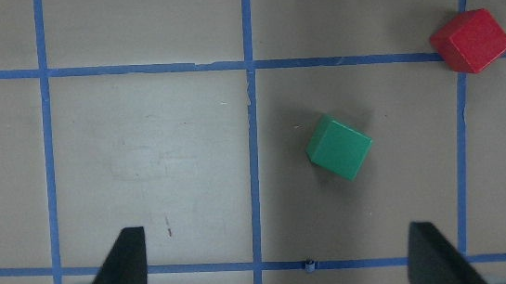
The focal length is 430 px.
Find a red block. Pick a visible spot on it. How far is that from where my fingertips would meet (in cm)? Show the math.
Where the fingertips would meet: at (273, 234), depth ~ 16.0 cm
Red block: at (472, 40), depth ~ 43.7 cm
Ahead = object depth - fingertip depth = 43.7 - 16.0 = 27.7 cm
Right of the fingertips ~ 22.3 cm
Down from the fingertips ~ -9.7 cm
Total distance = sqrt(ahead**2 + right**2 + down**2) = sqrt(27.7**2 + 22.3**2 + (-9.7)**2) = 36.9 cm
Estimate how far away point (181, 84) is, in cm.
49.7
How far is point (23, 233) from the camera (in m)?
0.513
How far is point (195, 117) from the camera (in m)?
0.499
